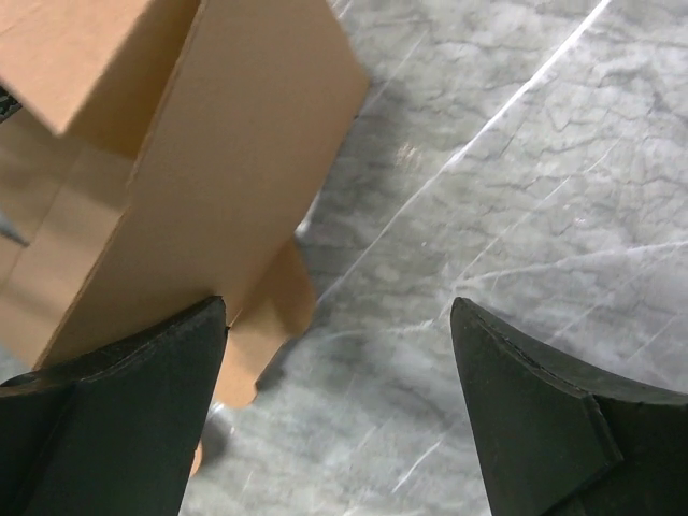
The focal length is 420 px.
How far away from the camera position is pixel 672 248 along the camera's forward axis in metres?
0.146

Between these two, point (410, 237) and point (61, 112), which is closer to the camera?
point (61, 112)

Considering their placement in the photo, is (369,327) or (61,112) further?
(369,327)

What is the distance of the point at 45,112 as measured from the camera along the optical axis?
75 mm

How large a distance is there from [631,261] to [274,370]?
148 millimetres

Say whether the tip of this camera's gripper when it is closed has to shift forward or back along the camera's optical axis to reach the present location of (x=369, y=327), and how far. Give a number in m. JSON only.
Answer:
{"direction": "forward", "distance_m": 0.027}

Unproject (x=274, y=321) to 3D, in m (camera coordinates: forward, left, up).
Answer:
(0.180, 0.033, -0.028)

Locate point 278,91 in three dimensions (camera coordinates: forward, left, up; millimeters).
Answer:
(113, 20, 44)

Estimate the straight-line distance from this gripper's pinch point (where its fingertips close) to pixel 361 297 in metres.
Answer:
0.028

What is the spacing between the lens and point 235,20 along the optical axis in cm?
8.7

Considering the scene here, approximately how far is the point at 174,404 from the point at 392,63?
5.58 inches

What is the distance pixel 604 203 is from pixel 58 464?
0.169 meters

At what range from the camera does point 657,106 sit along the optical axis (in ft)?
0.473

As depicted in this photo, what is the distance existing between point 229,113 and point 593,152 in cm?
12.6

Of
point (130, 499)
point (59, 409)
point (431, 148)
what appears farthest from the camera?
point (431, 148)

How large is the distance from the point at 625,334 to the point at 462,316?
0.066 meters

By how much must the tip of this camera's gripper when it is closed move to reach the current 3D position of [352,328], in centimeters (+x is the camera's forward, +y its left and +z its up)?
(2.9, -0.5, -1.2)

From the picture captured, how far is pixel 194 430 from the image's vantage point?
0.120 m

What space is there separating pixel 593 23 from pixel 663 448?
0.494 feet

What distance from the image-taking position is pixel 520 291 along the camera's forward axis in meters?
0.160

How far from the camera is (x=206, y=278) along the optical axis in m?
0.131

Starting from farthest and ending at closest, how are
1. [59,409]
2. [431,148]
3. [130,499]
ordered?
1. [431,148]
2. [130,499]
3. [59,409]

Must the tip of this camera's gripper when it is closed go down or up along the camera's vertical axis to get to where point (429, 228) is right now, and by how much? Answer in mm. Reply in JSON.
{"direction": "up", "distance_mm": 29}

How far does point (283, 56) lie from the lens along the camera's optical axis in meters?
0.108

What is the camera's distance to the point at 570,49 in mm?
150

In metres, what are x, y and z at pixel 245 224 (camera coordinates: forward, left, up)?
(0.136, 0.034, 0.010)

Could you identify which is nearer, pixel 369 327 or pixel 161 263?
pixel 161 263
